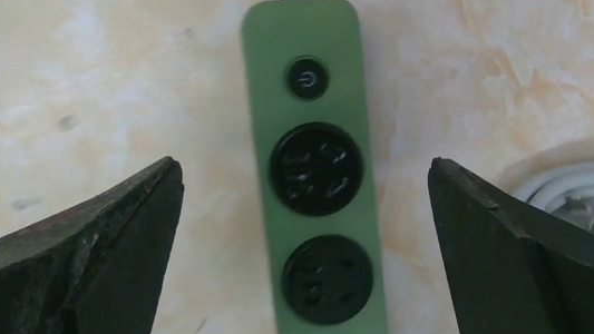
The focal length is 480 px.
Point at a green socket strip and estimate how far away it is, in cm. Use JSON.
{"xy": [318, 186], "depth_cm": 18.6}
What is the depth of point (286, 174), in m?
0.18
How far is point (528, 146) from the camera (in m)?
0.23
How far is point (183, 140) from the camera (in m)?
0.21
